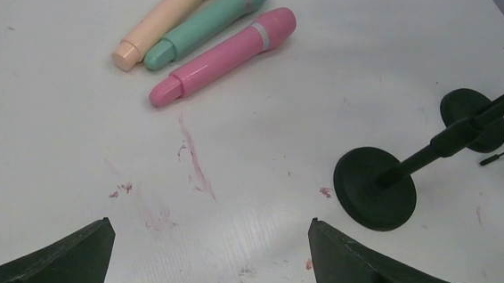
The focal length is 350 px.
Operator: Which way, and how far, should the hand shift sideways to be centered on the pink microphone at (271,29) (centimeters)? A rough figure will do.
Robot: right 7
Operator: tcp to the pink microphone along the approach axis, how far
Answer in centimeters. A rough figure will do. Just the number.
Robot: 36
